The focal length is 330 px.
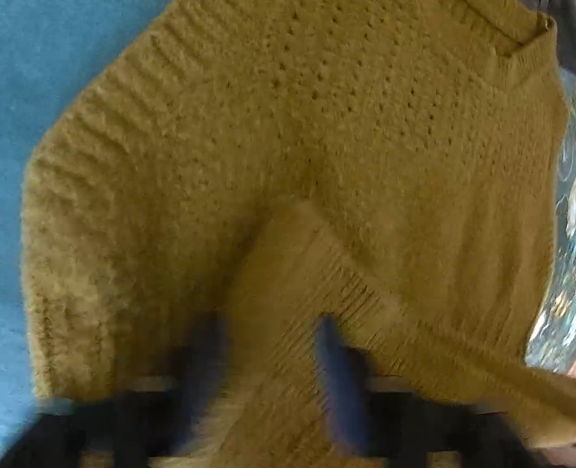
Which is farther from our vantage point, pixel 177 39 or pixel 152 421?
pixel 177 39

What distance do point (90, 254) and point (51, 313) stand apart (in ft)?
0.09

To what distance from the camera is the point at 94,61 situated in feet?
0.33

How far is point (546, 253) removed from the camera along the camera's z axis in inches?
11.85

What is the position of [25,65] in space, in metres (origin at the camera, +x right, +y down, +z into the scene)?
(-0.102, -0.066, 0.088)

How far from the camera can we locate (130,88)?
0.10 metres

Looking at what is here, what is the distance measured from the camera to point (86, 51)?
9.9 cm

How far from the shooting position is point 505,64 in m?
0.20

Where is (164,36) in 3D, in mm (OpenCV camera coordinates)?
(-47, -77, 107)

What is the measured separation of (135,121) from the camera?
0.11 meters

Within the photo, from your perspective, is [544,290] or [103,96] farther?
[544,290]

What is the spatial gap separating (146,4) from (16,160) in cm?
8.4

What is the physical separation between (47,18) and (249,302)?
0.502 ft

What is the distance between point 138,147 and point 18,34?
2.97 inches

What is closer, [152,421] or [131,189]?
[152,421]

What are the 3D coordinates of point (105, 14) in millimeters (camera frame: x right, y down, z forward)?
(-72, -87, 97)

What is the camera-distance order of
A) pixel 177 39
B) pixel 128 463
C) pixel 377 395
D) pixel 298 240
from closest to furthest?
pixel 128 463
pixel 377 395
pixel 177 39
pixel 298 240

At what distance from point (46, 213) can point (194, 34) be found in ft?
0.29

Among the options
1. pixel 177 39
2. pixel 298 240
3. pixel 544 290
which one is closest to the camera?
pixel 177 39

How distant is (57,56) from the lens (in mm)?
94

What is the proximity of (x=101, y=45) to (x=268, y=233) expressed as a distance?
4.36 inches

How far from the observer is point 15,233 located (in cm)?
10.6

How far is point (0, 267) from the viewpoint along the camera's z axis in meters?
0.10
